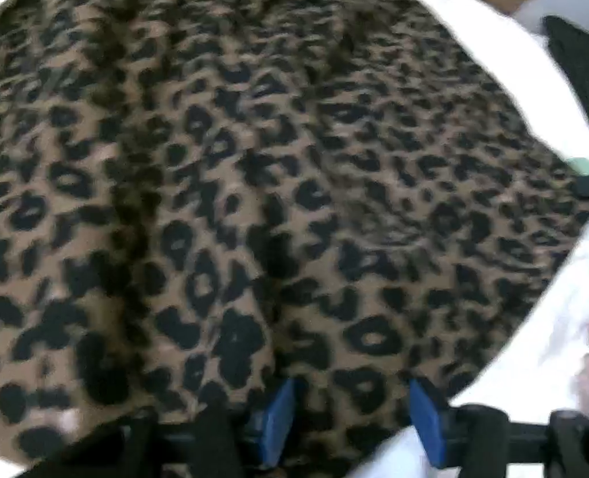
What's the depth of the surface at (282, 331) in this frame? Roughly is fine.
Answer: It's 8 inches away.
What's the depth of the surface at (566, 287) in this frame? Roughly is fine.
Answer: It's 10 inches away.
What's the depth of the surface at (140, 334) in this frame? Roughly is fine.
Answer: It's 7 inches away.
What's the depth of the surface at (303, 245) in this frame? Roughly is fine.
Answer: It's 8 inches away.
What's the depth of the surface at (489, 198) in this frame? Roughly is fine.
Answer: It's 11 inches away.
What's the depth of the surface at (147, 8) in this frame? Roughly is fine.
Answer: It's 10 inches away.
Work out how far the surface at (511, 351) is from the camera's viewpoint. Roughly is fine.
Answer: Approximately 9 inches.
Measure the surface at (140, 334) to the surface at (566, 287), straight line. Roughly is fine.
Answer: Around 11 inches.
